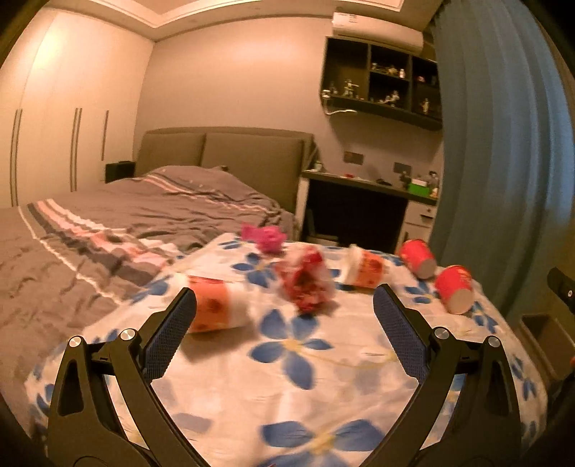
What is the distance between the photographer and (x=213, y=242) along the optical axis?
52.7 cm

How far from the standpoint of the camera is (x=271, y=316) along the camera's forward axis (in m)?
0.260

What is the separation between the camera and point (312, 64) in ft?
5.008

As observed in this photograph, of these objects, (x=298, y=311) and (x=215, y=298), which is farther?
(x=298, y=311)

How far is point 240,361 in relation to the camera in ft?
0.622

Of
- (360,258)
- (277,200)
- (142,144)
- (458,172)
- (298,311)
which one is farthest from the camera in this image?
(142,144)

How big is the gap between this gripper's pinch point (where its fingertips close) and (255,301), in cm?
17.4

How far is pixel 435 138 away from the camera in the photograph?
1.486m

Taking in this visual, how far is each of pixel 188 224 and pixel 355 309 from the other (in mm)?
816

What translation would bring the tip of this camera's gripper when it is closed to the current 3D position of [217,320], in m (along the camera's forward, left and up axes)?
(0.069, 0.068, -0.057)

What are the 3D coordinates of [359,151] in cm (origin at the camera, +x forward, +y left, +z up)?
(169.8, -62.4, 65.4)

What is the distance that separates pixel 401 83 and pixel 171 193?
6.309 feet

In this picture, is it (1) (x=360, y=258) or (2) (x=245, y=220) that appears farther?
(2) (x=245, y=220)

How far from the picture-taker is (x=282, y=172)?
1590mm

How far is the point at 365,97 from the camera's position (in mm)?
1343

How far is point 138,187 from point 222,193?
67.8 centimetres

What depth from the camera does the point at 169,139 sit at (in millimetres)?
1765

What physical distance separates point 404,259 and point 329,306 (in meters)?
0.249

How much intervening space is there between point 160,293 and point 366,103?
1.691m

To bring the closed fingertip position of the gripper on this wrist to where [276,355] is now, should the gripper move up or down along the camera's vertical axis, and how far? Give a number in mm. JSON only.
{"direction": "down", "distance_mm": 97}

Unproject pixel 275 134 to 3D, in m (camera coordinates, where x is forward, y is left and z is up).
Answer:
(1.696, 0.084, 0.783)

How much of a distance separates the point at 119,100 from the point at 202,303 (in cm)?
280.9

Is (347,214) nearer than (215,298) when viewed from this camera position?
No

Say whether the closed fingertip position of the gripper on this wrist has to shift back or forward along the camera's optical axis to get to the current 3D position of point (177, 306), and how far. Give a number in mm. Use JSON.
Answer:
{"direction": "back", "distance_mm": 45}

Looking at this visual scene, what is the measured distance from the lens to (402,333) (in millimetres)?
74

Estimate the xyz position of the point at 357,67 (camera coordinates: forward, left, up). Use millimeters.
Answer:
(1384, -603, 1344)

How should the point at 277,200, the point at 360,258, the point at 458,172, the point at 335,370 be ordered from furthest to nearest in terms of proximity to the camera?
1. the point at 277,200
2. the point at 458,172
3. the point at 360,258
4. the point at 335,370
